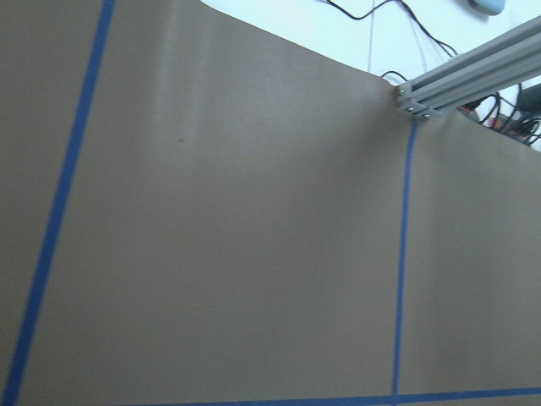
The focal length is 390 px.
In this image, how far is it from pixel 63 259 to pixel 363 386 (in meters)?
0.350

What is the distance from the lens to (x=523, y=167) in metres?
0.664

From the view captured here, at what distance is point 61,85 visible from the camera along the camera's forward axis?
338 mm

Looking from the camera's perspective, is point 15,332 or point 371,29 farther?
point 371,29

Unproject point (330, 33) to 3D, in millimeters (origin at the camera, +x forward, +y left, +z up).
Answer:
(640, -97, 279)

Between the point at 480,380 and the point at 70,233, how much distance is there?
565 millimetres

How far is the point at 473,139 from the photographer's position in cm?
60.5

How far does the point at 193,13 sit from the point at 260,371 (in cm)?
37.2

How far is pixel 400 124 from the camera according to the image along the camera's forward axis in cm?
53.0

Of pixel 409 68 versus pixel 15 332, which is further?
pixel 409 68

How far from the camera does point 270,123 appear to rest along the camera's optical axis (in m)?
0.434

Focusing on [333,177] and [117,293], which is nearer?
[117,293]

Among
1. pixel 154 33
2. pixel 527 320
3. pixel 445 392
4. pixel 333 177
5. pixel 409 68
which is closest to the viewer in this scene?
pixel 154 33

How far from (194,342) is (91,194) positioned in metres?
0.163

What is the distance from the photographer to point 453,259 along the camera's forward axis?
0.553 meters

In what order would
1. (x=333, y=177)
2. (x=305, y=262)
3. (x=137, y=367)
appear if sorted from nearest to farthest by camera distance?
1. (x=137, y=367)
2. (x=305, y=262)
3. (x=333, y=177)

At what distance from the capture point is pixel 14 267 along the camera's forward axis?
306mm

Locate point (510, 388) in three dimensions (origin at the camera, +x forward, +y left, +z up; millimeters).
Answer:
(586, -360, -277)

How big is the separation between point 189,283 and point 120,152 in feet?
0.447

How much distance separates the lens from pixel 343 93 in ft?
1.604

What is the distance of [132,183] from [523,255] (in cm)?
61.5

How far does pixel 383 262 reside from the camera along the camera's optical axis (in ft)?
1.606

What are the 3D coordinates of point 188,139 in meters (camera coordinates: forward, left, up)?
(0.386, 0.081, 0.064)
